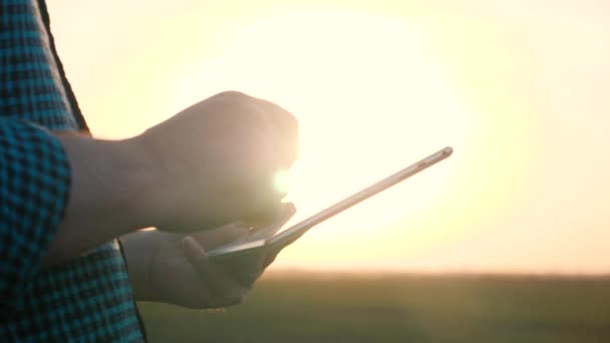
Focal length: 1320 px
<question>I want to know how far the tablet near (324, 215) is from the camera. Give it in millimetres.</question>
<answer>973 millimetres</answer>
